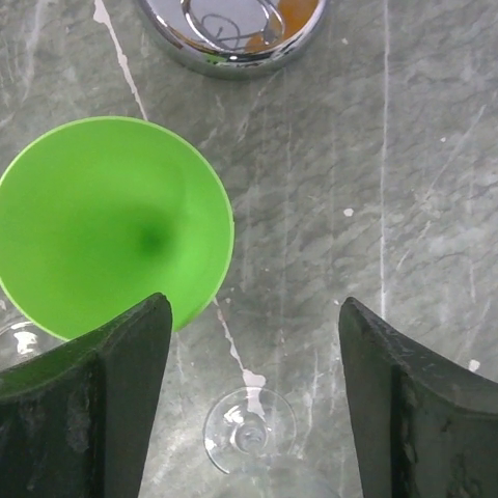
How far in front of the end effector tip, along its axis, is the green cup, in centimeters?
Answer: about 7.3cm
Left or right: where is the green cup relative to the jaws?
Answer: left
